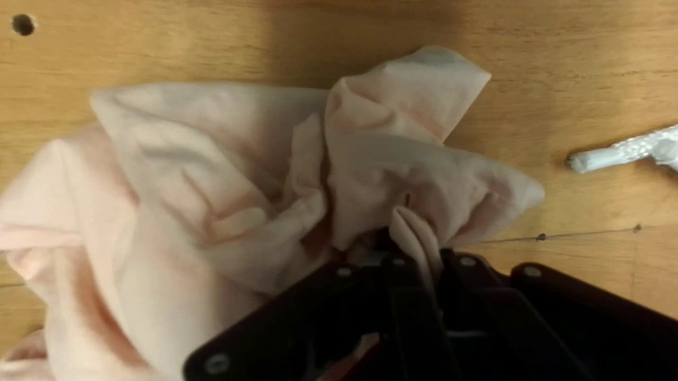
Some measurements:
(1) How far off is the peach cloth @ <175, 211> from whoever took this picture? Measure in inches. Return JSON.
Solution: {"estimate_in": 6.1}
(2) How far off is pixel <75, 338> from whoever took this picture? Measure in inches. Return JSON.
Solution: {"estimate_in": 6.3}
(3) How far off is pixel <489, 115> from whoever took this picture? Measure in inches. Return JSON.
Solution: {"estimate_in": 8.5}
